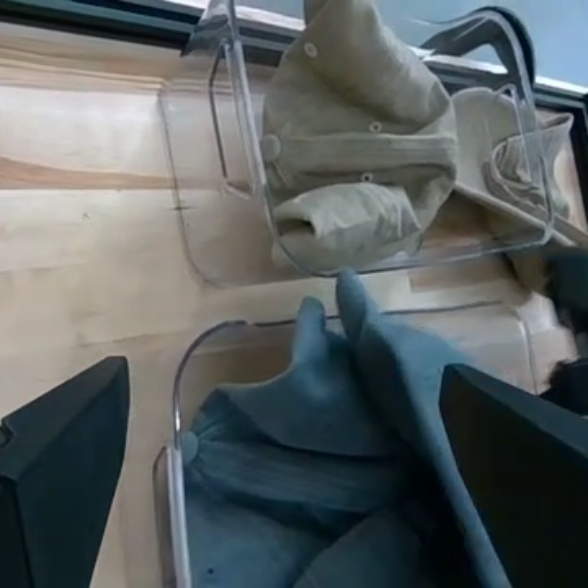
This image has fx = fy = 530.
1. Where's the tan hat near (361, 139) relative to the claw, left or right?
right
2. what is distance of the tan hat near (361, 139) to the camera
approx. 32.2 cm
3. which way in the cam pic up or down so the jaws face the tan hat near (361, 139)
up
